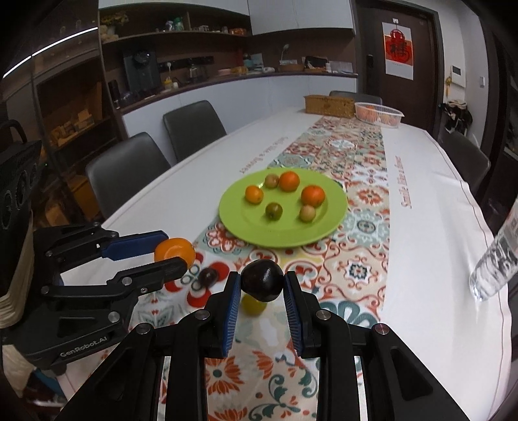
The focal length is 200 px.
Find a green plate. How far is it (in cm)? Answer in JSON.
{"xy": [245, 220], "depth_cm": 32.2}
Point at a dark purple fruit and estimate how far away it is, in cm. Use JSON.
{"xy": [261, 277], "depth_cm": 11.4}
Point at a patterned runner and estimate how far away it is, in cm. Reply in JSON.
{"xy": [261, 382], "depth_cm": 15.1}
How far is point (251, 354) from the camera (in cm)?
17.6
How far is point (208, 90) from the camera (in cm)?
111.3
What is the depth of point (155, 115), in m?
0.86
